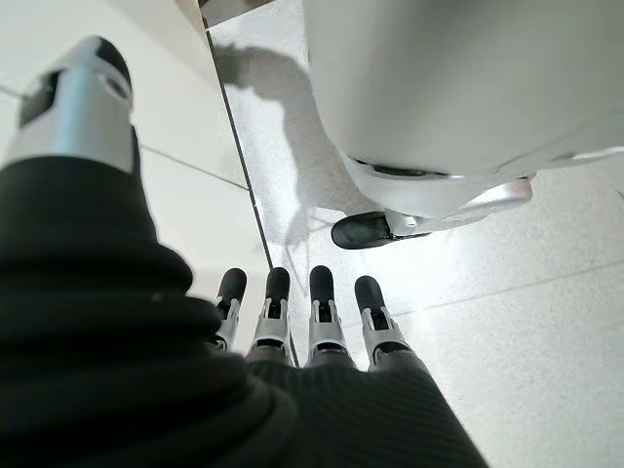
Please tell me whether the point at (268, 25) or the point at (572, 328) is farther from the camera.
the point at (268, 25)
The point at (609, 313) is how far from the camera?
51.0 centimetres
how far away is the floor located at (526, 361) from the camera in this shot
52.0 centimetres
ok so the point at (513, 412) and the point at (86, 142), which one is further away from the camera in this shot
the point at (513, 412)
